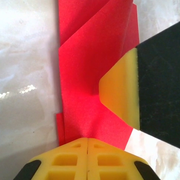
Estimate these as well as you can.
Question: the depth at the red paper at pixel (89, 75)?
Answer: about 0.101 m

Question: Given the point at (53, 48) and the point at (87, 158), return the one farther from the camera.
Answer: the point at (53, 48)

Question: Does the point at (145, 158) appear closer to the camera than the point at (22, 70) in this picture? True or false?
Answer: false

